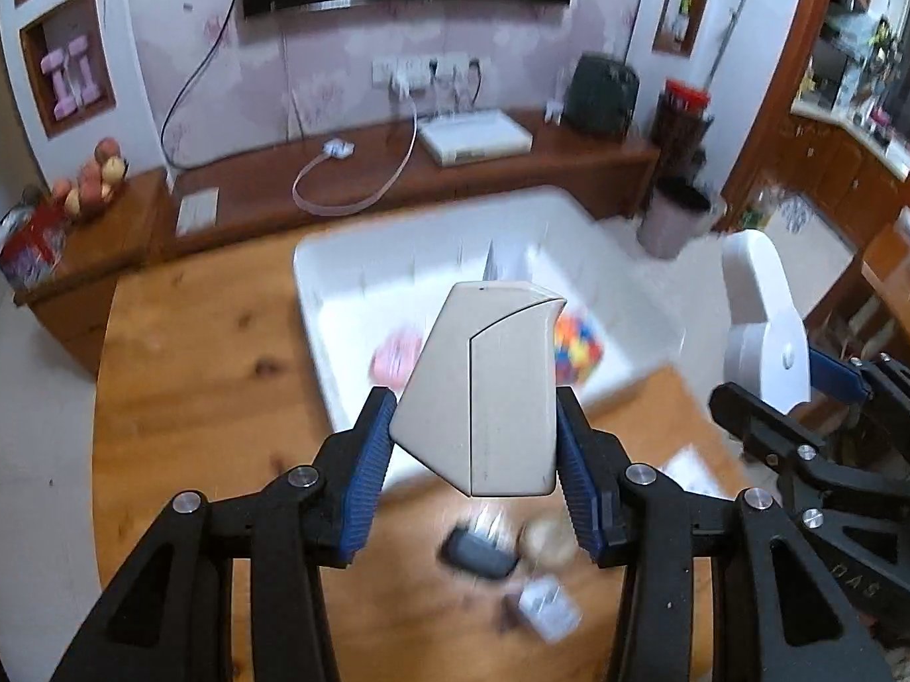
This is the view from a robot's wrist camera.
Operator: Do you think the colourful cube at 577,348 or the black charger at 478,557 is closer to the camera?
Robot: the black charger
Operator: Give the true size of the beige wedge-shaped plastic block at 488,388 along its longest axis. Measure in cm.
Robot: around 5.5 cm
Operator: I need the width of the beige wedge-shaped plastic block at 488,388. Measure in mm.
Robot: around 38 mm
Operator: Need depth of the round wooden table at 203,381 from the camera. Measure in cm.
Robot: around 34.4 cm
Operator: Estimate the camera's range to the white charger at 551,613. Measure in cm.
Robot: around 20.7 cm
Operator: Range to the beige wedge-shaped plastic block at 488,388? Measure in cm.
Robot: around 9.7 cm
